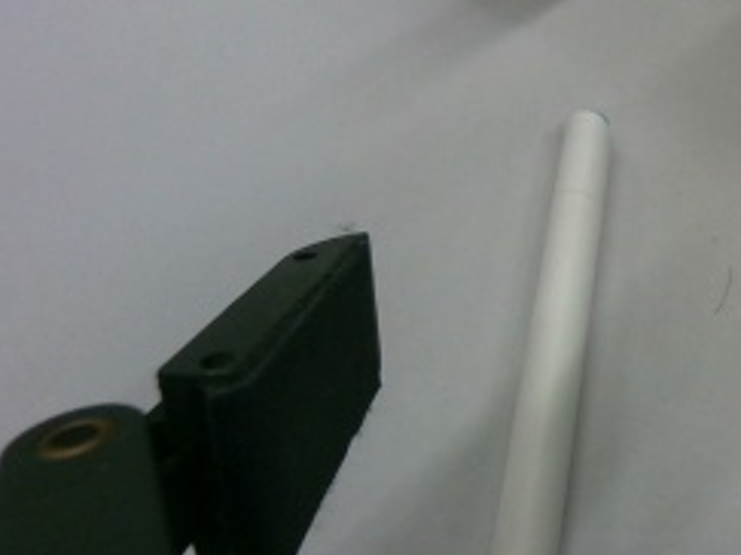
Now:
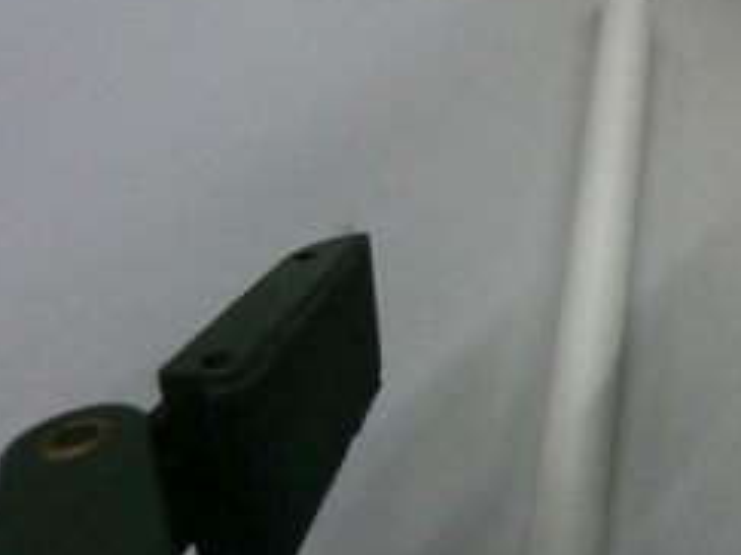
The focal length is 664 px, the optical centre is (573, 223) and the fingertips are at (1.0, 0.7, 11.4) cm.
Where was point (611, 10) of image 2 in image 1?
[573, 130]
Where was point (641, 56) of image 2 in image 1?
[600, 172]
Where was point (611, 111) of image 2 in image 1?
[568, 227]
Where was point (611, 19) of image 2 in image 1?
[573, 138]
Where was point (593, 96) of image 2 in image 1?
[552, 212]
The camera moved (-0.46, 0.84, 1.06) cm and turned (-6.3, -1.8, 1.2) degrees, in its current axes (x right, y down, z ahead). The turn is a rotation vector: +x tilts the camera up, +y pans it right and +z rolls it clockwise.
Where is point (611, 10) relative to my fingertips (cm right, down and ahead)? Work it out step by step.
Same point in image 1: (573, 130)
Lens distortion: small
With the camera's turn undone = (573, 130) rotated by (6.3, 1.8, -1.2) degrees = (591, 54)
Disparity in y = 54 - 10 = 44 px
Pixels from centre = 54 - 223 = -169 px
Depth = (focal length × move down - pixels from centre × move ahead) / disparity = (664 × 0.84 - (-169) × 1.06) / 44 = (557.76 - (-179.14)) / 44 = 736.9 / 44 = 16.7 cm
Right of the camera = (x - centre x) × depth / focal length = (611 - 573) × 16.7 / 664 = 1.0 cm
Down from the camera = (y - centre y) × depth / focal length = (10 - 223) × 16.7 / 664 = -5.4 cm
From the fingertips = (right, down, depth) - fingertips = (1.0, -5.4, 16.7) - (1.0, 0.7, 11.4) = (0.0, -6.1, 5.3) cm
Between the fingers? no
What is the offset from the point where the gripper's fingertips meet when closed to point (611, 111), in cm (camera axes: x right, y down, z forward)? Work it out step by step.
Same point in image 1: (568, 227)
Lens distortion: small
With the camera's turn undone = (568, 227) rotated by (6.3, 1.8, -1.2) degrees = (588, 154)
Disparity in y = 154 - 111 = 43 px
Pixels from centre = 154 - 223 = -69 px
Depth = (focal length × move down - pixels from centre × move ahead) / disparity = (664 × 0.84 - (-69) × 1.06) / 43 = (557.76 - (-73.14)) / 43 = 630.9 / 43 = 14.7 cm
Right of the camera = (x - centre x) × depth / focal length = (611 - 573) × 14.7 / 664 = 0.8 cm
Down from the camera = (y - centre y) × depth / focal length = (111 - 223) × 14.7 / 664 = -2.5 cm
From the fingertips = (right, down, depth) - fingertips = (0.8, -2.5, 14.7) - (1.0, 0.7, 11.4) = (-0.2, -3.2, 3.3) cm
Between the fingers? no
